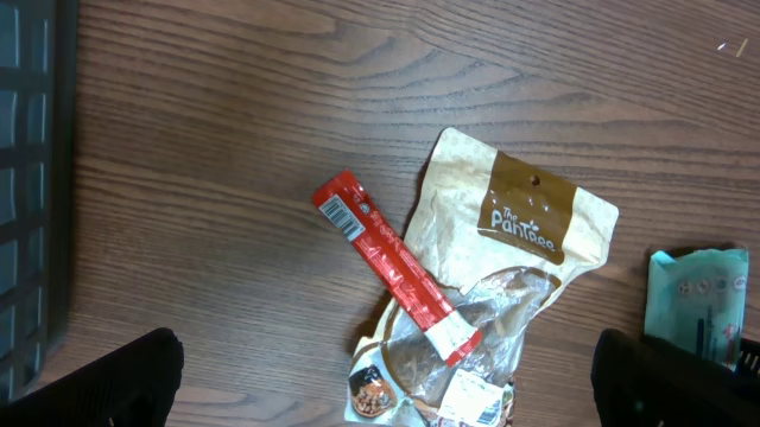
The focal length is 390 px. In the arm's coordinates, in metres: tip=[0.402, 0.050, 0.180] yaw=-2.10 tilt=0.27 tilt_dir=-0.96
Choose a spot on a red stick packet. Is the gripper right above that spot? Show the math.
Red stick packet: pixel (341, 199)
Going straight down, the gripper lands at: (351, 210)
Error right in the picture ≈ -0.008 m
Error up in the picture ≈ 0.007 m
Picture right, in the arm's axes = (cos(yaw), sin(yaw)) = (cos(-2.10), sin(-2.10)) = (-0.505, -0.863)
Picture up, in the arm's axes = (-sin(yaw), cos(yaw)) = (0.863, -0.505)
Move = error right * picture right + error up * picture up = -0.008 * (-0.505, -0.863) + 0.007 * (0.863, -0.505) = (0.010, 0.003) m
Goal = tip + move = (0.402, 0.050) + (0.010, 0.003) = (0.412, 0.053) m
Distance to move = sqrt(0.010^2 + 0.003^2) = 0.010 m
Lined up (within 0.02 m)? 0.010 < 0.02, so yes
